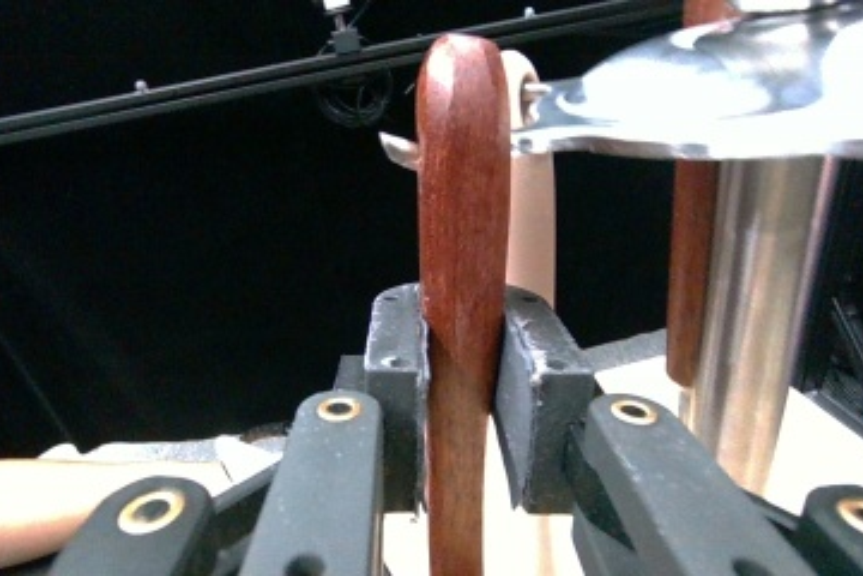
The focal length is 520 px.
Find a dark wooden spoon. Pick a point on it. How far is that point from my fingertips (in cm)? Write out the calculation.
Where the fingertips would meet: pixel (445, 318), depth ≈ 11.2 cm
Dark wooden spoon: pixel (461, 205), depth ≈ 8.2 cm
Ahead = object depth − fingertip depth = 8.2 − 11.2 = -3.0 cm
Right of the fingertips ≈ 0.0 cm
Down from the fingertips ≈ -1.9 cm
Straight-line distance = √(ahead² + right² + down²) = √((-3.0)² + 0.0² + (-1.9)²) = 3.6 cm
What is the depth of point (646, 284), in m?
1.277
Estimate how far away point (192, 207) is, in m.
1.013
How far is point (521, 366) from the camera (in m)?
0.080
